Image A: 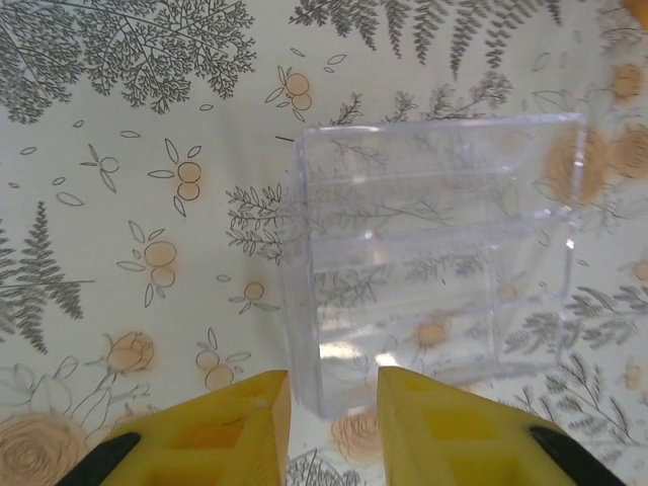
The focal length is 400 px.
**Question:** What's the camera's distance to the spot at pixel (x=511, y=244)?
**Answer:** About 21 cm.

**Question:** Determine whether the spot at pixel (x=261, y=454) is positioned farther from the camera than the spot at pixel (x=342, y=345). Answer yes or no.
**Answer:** No.

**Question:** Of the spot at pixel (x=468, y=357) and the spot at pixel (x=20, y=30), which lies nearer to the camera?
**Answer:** The spot at pixel (x=20, y=30).

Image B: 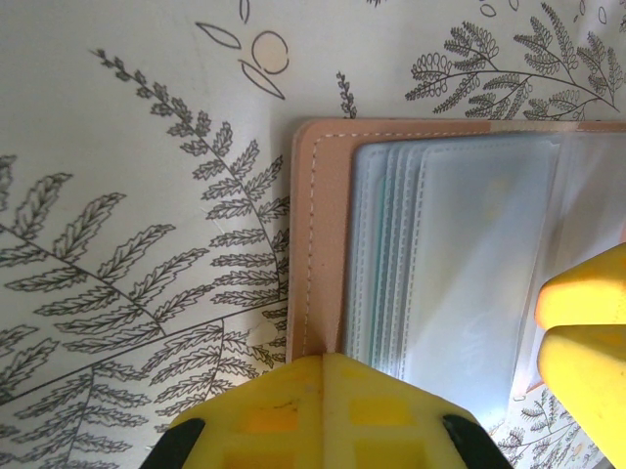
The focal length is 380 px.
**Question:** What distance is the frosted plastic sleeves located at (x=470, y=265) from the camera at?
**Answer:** About 10 cm.

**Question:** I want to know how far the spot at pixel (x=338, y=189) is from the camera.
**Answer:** About 8 cm.

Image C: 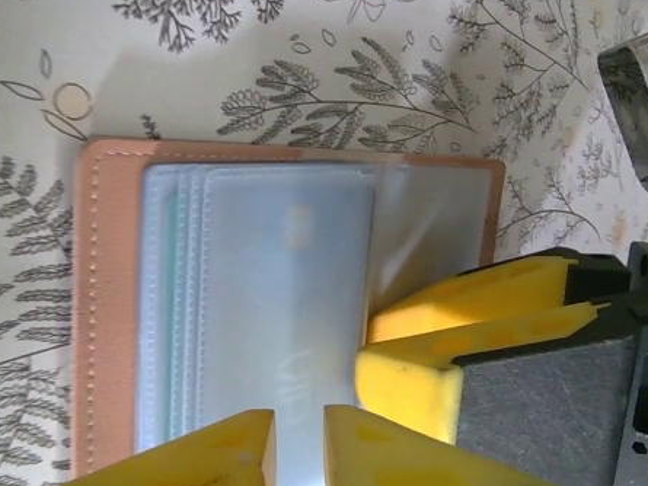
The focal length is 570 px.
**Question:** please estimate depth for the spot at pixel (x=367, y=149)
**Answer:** About 17 cm.

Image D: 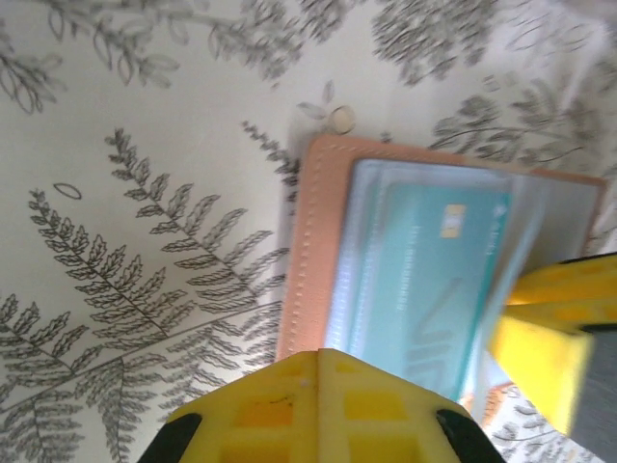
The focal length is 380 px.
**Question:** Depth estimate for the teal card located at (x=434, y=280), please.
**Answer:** About 13 cm.

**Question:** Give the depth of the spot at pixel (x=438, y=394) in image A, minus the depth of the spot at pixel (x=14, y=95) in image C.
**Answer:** -3 cm.

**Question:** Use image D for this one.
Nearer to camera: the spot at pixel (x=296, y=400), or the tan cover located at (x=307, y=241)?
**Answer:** The spot at pixel (x=296, y=400).

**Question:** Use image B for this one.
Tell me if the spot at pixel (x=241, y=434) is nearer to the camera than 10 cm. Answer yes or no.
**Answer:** Yes.

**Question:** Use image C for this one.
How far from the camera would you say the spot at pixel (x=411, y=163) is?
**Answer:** About 18 cm.

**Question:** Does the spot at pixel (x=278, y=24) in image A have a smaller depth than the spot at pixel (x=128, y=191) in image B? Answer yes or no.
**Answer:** No.

